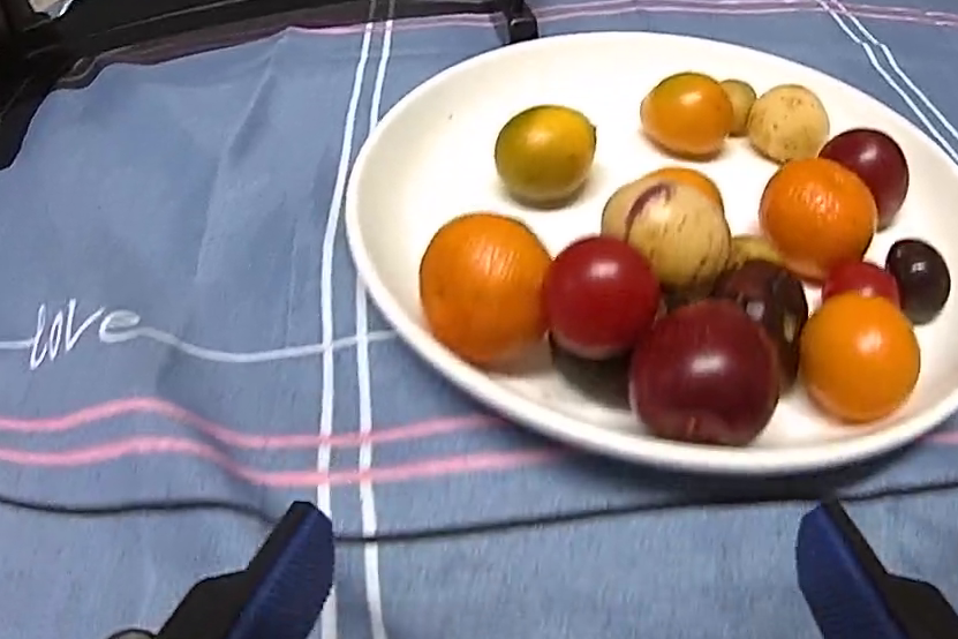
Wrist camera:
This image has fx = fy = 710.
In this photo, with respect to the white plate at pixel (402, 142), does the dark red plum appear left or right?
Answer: right
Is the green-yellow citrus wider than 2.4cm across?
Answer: Yes.
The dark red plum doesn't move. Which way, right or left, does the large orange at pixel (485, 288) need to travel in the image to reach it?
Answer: right
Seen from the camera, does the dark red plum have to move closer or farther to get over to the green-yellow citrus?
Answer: farther
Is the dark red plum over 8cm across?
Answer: No.
